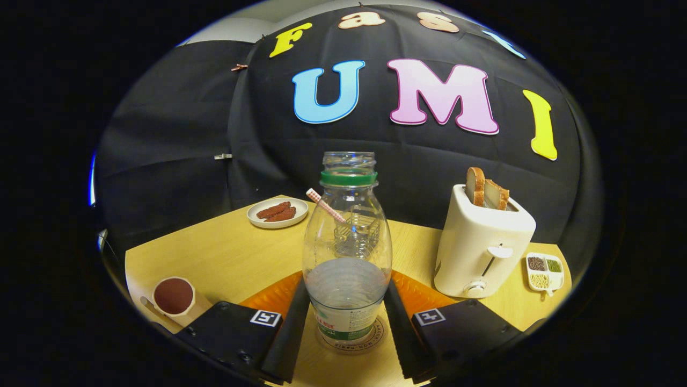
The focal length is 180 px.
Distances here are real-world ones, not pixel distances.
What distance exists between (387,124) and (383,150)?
3.54 inches

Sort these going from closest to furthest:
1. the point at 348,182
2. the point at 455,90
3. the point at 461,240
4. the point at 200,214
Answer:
the point at 348,182, the point at 461,240, the point at 455,90, the point at 200,214

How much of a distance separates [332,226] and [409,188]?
44.8 cm

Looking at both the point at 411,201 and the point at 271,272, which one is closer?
the point at 271,272

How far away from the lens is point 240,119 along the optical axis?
2.515 ft

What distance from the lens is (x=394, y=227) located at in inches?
18.99

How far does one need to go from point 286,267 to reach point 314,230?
9.98 inches

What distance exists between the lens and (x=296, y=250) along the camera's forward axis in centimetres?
35.9

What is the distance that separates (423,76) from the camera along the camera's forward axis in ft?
1.184

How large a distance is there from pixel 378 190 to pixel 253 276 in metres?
0.439

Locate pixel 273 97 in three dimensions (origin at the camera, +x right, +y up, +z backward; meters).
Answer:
(-0.346, 0.551, -0.634)

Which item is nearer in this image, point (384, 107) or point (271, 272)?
point (271, 272)

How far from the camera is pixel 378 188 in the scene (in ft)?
1.784

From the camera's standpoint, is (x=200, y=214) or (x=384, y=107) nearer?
(x=384, y=107)

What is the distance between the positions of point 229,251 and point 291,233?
174mm

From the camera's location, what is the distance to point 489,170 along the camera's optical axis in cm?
36.8

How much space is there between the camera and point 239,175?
2.860 feet

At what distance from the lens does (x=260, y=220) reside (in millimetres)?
488

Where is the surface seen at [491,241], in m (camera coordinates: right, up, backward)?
(0.164, -0.054, -0.145)

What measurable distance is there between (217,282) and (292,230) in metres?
0.264

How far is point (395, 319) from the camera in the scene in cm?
8.0

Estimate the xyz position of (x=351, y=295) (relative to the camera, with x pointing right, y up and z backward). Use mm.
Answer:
(2, -67, -93)

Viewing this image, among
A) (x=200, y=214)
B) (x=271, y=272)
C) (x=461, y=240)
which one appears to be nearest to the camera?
(x=461, y=240)
